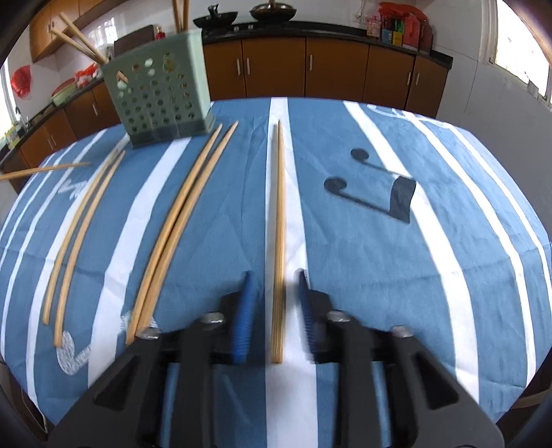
Say which is nearer to the lens: point [224, 378] or point [371, 264].
Between point [224, 378] and point [371, 264], the one more in the foreground is point [224, 378].
Distance of the blue-and-white striped tablecloth at [431, 276] from the lens?
Looking through the camera, the blue-and-white striped tablecloth at [431, 276] is about 5 inches away.
Work out how far point [371, 264] is from the blue-and-white striped tablecloth at [431, 276].
Point [371, 264] and the blue-and-white striped tablecloth at [431, 276] sit about 2 inches from each other.
What depth does the camera see point [203, 224] at?
Point [203, 224] lies at roughly 6 inches from the camera.
More than 2.7 inches between the camera and point [234, 218]?
Yes
